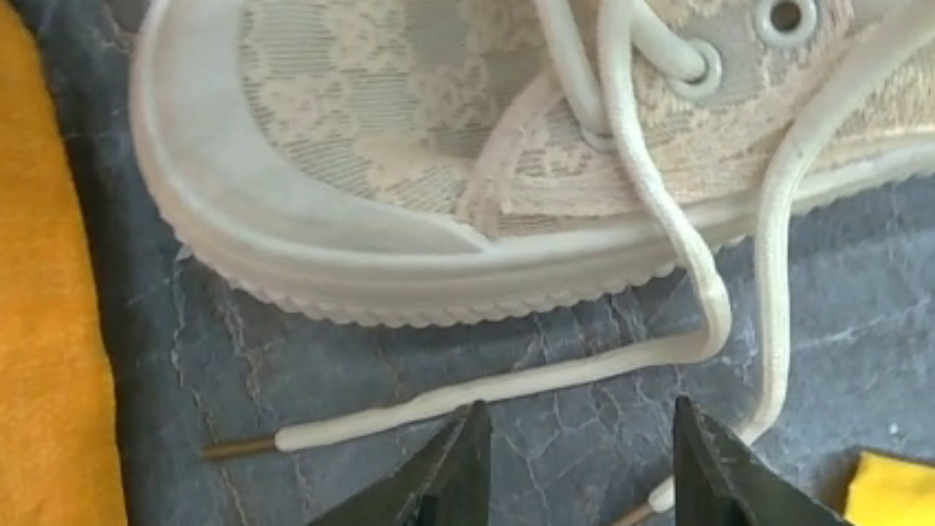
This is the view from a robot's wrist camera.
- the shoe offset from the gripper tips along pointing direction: 0.049 meters
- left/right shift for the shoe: left 0.028 meters
